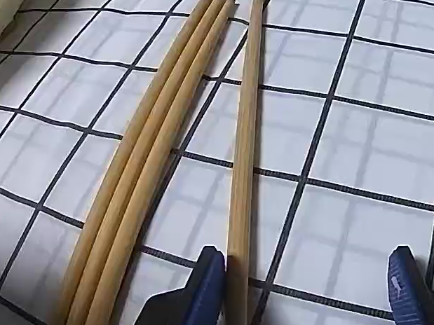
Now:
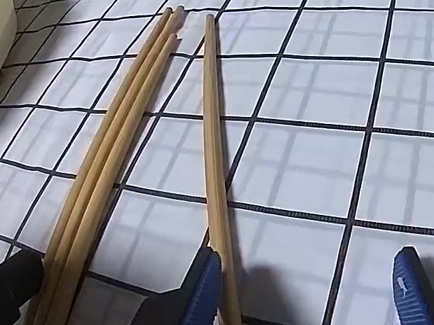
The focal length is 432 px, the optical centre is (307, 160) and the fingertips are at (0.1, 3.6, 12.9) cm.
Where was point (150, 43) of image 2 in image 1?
[204, 3]
